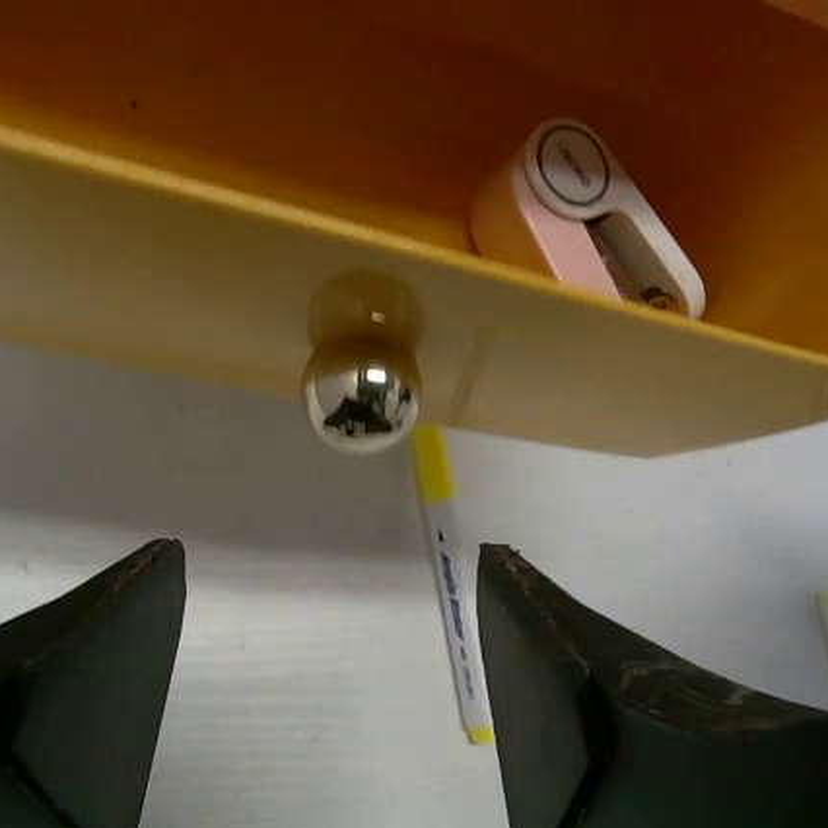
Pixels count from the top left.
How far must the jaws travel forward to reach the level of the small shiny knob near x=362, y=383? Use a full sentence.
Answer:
For the fingertips to be even with the small shiny knob near x=362, y=383, the arm must advance 1.8cm.
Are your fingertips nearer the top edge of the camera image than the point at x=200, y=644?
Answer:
Yes.
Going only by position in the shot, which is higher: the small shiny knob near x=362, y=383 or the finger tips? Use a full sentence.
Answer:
In the shot, the small shiny knob near x=362, y=383 appears higher than the finger tips.
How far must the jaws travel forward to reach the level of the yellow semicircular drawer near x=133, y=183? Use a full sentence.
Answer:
For the fingertips to be even with the yellow semicircular drawer near x=133, y=183, the arm must advance 0.8cm.
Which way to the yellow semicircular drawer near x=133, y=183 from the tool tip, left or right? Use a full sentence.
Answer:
The yellow semicircular drawer near x=133, y=183 lies to the gripper's left.
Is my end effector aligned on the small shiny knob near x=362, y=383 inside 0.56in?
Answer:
no
